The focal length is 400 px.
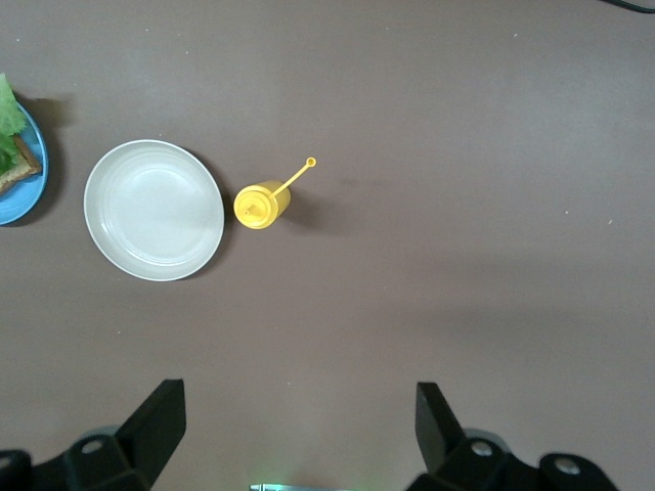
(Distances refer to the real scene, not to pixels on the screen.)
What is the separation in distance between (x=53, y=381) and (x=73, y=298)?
5.98 inches

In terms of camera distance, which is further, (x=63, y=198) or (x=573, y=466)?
(x=63, y=198)

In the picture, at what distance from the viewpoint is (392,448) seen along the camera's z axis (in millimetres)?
647

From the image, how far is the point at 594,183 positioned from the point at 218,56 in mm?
543

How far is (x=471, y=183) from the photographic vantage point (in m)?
0.551

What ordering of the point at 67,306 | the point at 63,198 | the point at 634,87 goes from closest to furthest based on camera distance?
the point at 634,87 < the point at 63,198 < the point at 67,306

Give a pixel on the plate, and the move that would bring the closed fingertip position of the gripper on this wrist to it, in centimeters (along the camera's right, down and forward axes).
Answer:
[23,197], offset (-43.1, -13.1, 40.0)

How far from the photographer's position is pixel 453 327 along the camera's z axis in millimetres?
598

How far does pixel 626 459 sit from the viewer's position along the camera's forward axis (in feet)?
2.100

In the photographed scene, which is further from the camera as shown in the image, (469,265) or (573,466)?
(469,265)

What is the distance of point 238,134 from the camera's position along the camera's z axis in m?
0.545

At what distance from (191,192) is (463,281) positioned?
16.20 inches

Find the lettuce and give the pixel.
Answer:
(8, 123)

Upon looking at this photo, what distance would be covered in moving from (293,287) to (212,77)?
314 millimetres

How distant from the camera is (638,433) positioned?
629 millimetres

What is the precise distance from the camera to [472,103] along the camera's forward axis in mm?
528

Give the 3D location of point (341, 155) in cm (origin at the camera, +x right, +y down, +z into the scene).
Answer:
(1.6, -12.6, 54.7)

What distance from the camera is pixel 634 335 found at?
1.947ft

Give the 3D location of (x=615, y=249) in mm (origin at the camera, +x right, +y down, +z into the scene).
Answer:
(412, 3, 566)

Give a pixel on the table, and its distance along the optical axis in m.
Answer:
[298, 423], 0.642 m
